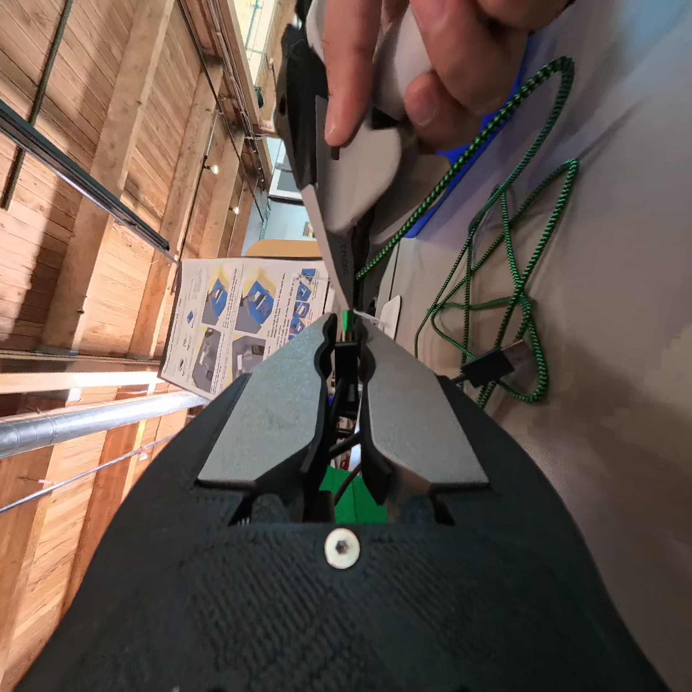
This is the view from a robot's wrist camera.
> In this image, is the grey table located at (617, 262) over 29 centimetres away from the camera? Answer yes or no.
no
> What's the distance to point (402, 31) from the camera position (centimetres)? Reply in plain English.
The estimated depth of point (402, 31) from the camera is 12.0 centimetres.
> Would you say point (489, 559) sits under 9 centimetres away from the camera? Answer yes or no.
yes
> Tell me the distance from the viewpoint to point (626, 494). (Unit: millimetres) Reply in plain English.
From the lens, point (626, 494) is about 102 millimetres away.
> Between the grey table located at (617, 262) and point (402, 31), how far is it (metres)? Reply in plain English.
The estimated distance from the grey table located at (617, 262) to point (402, 31) is 0.131 metres.
